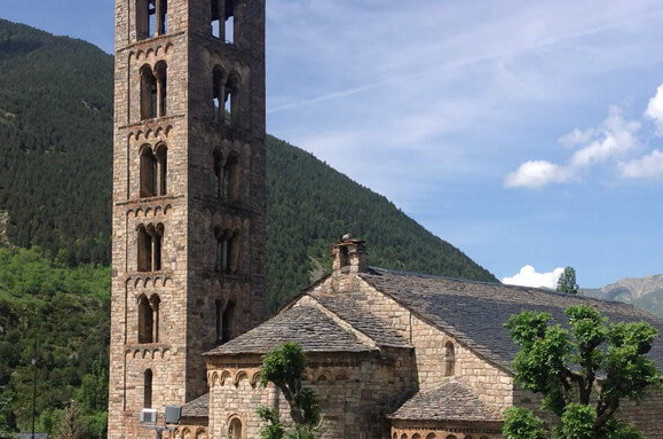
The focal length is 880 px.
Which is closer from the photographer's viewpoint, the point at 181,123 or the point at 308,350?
the point at 308,350

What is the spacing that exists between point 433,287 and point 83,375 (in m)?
48.3

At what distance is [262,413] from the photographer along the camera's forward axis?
2054cm

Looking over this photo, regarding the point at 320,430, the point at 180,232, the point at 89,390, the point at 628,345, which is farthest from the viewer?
the point at 89,390

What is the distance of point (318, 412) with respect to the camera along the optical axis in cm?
2074

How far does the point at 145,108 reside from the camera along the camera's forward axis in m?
31.1

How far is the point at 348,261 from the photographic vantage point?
25422mm

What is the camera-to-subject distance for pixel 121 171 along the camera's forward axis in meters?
31.0

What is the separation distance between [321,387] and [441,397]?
2929 mm

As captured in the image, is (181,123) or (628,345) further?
(181,123)

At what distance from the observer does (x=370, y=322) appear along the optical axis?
23.4 meters

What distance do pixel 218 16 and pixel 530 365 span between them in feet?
65.2

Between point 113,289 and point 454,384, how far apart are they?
13.9 m

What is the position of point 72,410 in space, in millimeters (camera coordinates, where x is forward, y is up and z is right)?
(43087, -9343, -12624)

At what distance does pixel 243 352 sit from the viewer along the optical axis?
2190cm

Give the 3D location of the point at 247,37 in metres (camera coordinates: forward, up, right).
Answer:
(32.54, 6.59, -3.02)

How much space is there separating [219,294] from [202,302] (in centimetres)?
94

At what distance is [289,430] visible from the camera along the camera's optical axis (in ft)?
68.0

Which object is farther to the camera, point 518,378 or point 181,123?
point 181,123

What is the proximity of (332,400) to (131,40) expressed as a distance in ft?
53.7

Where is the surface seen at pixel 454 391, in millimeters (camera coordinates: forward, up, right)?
(21204, -4182, 2983)

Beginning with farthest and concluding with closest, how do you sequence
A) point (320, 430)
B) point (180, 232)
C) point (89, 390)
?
point (89, 390)
point (180, 232)
point (320, 430)

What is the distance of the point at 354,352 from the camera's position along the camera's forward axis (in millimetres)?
21138
